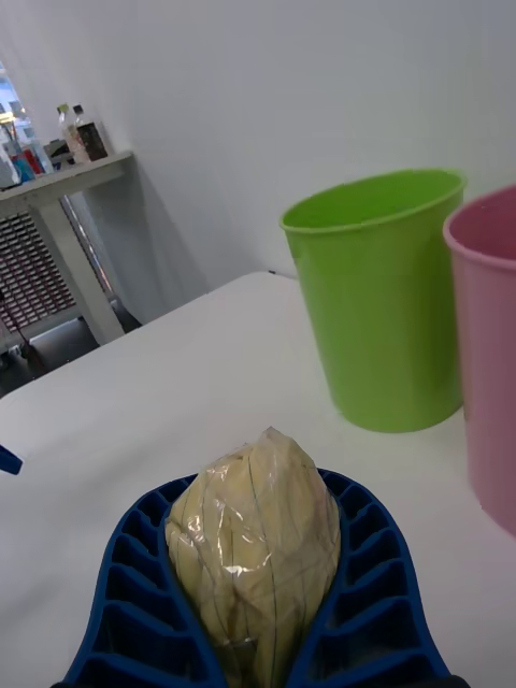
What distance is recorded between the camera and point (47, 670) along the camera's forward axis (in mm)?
326

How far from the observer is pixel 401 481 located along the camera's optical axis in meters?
0.379

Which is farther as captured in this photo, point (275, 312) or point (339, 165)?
point (275, 312)

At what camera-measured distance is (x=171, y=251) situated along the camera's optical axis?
4.956ft

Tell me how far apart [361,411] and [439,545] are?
0.145 metres

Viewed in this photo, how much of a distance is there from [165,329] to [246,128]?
0.402 m

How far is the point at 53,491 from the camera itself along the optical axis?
50.5 centimetres

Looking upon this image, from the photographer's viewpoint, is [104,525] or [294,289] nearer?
[104,525]

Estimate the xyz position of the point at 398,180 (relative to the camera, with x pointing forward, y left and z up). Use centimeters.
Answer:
(43.2, -14.9, 17.2)

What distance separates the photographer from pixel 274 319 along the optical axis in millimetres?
724

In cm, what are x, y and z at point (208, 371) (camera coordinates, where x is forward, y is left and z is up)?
(64.2, 6.9, -3.7)

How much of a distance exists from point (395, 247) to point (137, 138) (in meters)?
1.175

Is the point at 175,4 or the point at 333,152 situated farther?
the point at 175,4

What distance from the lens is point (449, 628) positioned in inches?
10.75

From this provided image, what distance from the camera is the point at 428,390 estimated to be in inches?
15.71

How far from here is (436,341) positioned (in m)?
0.375

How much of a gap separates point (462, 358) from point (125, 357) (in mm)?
611

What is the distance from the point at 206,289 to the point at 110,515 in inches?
39.76

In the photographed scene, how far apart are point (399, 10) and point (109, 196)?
5.571ft

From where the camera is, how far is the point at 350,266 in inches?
13.43

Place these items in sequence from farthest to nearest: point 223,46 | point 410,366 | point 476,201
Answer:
point 223,46, point 410,366, point 476,201

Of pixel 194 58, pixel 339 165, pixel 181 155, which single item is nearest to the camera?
pixel 339 165

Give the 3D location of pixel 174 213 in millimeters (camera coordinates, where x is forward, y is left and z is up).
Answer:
(1290, 241, 409)
